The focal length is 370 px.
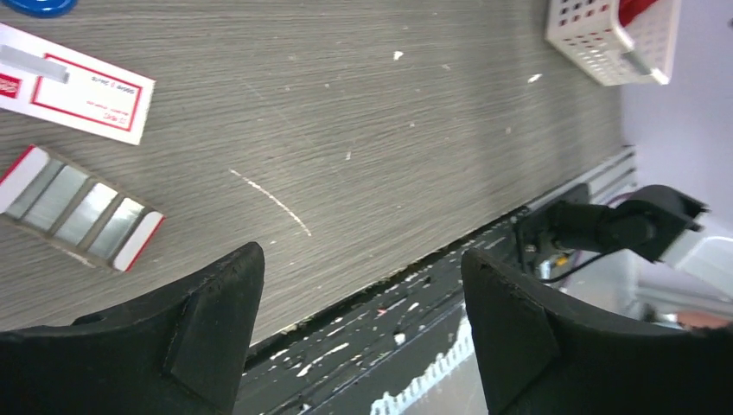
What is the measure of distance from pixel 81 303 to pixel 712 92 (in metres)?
0.834

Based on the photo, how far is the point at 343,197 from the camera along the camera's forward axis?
30.9 centimetres

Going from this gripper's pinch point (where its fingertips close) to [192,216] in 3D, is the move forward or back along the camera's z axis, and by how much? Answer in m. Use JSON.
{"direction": "forward", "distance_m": 0.091}

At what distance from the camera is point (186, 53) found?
0.231 m

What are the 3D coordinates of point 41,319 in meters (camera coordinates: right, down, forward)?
(-0.174, 0.059, 0.198)

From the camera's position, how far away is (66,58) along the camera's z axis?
0.615 feet

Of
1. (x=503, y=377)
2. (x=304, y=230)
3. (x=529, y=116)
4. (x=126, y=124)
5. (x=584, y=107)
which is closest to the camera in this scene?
(x=503, y=377)

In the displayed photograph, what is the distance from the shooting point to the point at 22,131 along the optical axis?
18.8cm

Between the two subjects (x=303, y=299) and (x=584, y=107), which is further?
(x=584, y=107)

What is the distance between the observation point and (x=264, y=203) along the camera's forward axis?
0.268 m

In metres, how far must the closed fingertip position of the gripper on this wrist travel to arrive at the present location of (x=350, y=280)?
0.176

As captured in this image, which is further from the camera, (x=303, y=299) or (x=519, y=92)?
(x=519, y=92)

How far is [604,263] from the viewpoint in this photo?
2.123 ft

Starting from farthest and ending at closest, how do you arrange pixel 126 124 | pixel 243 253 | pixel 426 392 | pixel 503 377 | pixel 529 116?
1. pixel 529 116
2. pixel 426 392
3. pixel 126 124
4. pixel 243 253
5. pixel 503 377

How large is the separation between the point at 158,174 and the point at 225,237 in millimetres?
58

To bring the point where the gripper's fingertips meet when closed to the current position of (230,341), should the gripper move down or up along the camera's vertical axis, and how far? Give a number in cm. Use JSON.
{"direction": "down", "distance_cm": 2.2}

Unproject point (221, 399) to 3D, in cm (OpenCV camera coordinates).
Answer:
(-4.1, 5.4, 10.6)

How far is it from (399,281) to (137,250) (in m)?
0.221

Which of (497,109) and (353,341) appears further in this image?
(497,109)

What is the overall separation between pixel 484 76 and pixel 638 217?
230 mm

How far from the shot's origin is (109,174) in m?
0.212

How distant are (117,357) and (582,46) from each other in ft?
1.886

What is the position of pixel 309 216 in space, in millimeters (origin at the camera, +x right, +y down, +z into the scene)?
(-45, 5, 291)

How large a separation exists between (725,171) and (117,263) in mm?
830

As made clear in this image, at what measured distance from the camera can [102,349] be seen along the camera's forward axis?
0.058m

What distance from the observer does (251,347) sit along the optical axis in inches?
10.66

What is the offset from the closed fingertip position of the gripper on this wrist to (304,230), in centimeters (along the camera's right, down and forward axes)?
(-4.5, -0.2, 14.1)
